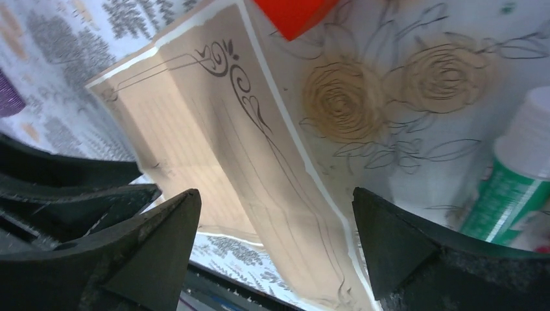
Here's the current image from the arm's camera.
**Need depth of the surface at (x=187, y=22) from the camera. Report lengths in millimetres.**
148 millimetres

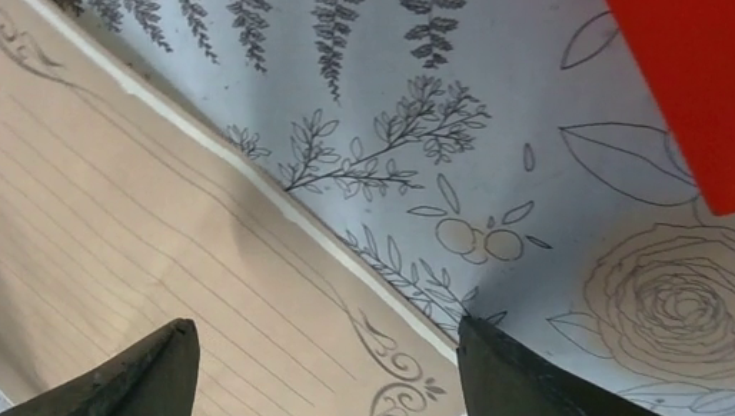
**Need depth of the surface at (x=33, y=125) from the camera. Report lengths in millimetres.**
179 millimetres

